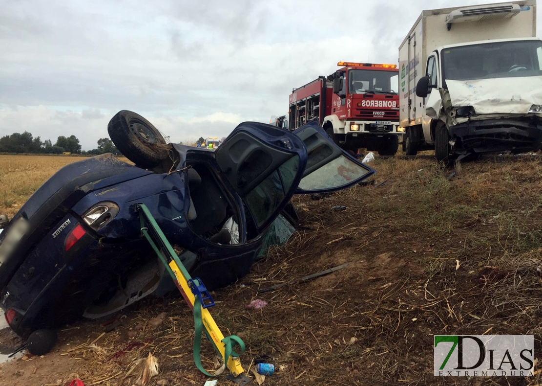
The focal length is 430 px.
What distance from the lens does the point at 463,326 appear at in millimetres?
2484

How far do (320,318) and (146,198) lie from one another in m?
1.46

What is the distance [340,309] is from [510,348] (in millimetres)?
1080

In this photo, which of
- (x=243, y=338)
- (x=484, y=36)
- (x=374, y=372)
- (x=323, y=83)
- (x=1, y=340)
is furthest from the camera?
(x=323, y=83)

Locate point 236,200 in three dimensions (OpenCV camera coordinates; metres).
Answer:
(-0.33, 0.07, 4.03)

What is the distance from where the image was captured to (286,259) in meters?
4.20

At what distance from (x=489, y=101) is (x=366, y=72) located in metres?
7.26

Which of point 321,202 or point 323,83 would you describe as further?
point 323,83

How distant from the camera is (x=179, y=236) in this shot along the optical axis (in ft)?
10.2

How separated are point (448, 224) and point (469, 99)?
137 inches

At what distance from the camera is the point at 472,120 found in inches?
255

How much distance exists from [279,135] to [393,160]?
265 inches

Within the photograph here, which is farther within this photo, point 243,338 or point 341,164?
point 341,164

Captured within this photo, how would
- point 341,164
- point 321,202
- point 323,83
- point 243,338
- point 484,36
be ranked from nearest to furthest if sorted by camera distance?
point 243,338 → point 341,164 → point 321,202 → point 484,36 → point 323,83

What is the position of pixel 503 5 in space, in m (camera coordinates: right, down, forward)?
(4.69, -3.78, 8.60)

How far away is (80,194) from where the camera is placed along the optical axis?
2.82 meters

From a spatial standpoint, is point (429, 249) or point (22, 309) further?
point (429, 249)

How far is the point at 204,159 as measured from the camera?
3979 millimetres

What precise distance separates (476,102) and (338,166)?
2.97 meters

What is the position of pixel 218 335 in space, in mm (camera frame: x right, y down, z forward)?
(-286, 783, 2342)

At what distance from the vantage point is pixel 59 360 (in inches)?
112

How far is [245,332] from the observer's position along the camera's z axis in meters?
2.87

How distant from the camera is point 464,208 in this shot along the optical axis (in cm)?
436
